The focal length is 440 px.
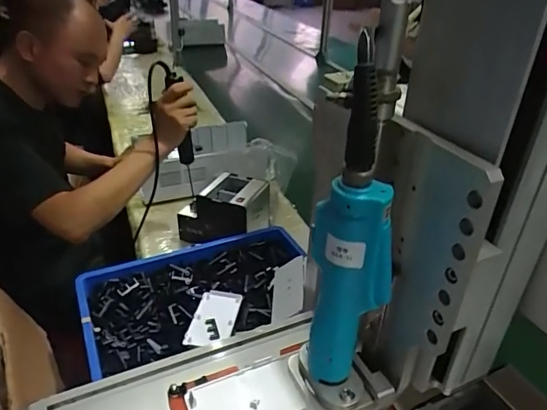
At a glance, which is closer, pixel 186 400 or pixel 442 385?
pixel 442 385

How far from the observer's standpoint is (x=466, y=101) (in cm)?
27.1

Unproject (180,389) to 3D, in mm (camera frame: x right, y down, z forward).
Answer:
(-102, 201, 487)

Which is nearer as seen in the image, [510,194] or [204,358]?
[510,194]

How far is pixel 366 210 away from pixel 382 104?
6.5 centimetres

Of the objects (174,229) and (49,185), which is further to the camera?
(174,229)

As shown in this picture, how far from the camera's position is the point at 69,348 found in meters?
1.426

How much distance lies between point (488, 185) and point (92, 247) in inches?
45.64

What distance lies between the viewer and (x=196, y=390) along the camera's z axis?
0.487 metres

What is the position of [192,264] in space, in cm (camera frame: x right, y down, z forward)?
(-16.8, 12.2, 92.2)

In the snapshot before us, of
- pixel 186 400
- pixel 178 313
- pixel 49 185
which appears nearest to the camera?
pixel 186 400

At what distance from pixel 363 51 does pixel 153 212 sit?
1068 millimetres

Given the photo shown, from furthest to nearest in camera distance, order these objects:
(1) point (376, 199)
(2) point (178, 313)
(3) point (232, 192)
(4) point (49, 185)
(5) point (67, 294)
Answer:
(5) point (67, 294) > (3) point (232, 192) > (4) point (49, 185) > (2) point (178, 313) > (1) point (376, 199)

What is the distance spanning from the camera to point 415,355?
32.0 centimetres

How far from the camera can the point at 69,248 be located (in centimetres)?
120.1

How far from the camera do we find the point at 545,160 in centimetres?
24.4

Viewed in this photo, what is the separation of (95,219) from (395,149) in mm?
767

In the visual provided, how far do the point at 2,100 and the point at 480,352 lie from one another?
2.880 ft

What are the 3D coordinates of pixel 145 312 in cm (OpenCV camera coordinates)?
(-23.1, 19.5, 80.5)

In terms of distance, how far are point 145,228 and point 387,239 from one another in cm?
96.8

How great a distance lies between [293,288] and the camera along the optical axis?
82.9 cm

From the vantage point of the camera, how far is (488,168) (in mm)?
228

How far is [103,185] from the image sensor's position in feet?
3.008
